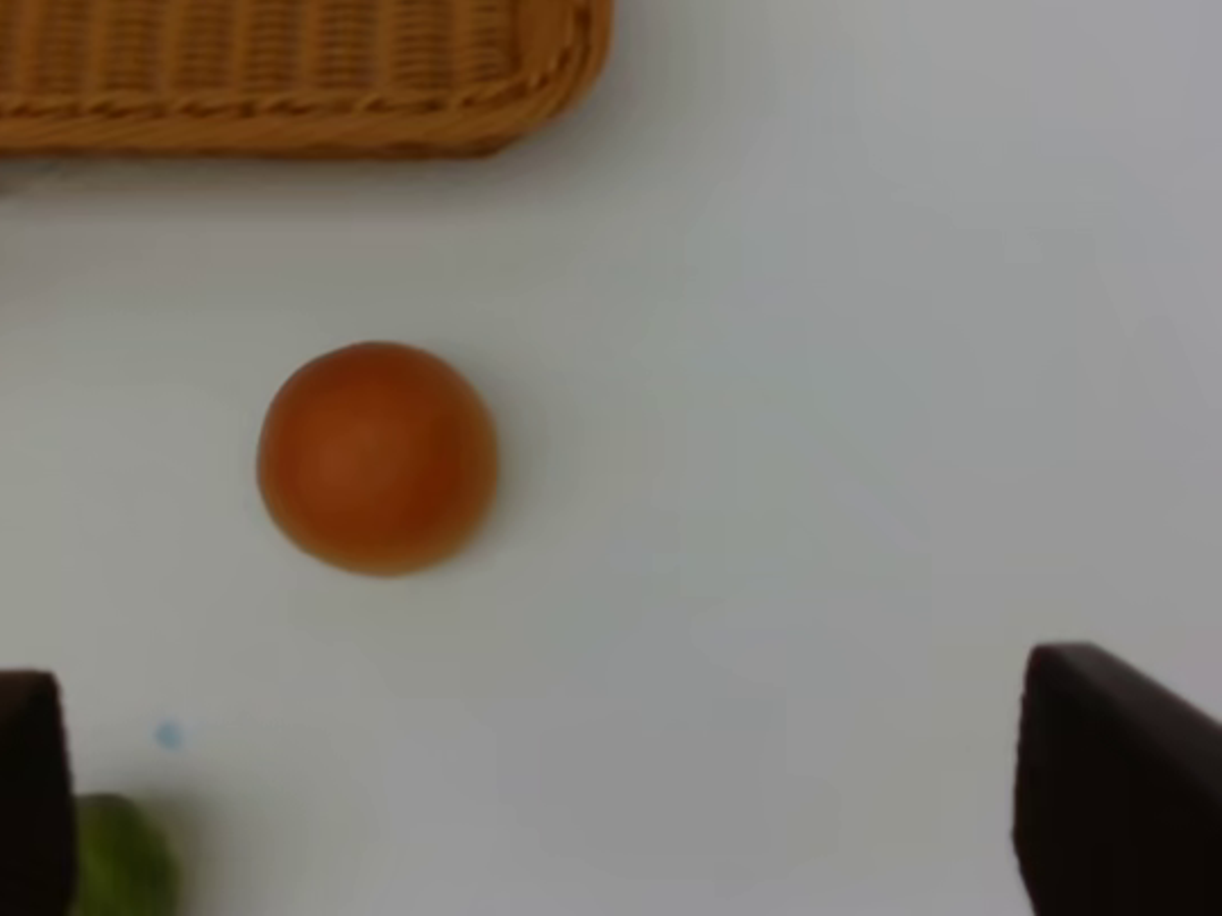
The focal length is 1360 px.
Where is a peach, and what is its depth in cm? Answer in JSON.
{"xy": [377, 459], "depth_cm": 35.7}
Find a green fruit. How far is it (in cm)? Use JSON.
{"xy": [123, 858], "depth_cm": 34.4}
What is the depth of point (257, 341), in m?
0.427
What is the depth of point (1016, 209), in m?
0.422
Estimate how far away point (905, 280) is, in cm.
41.6
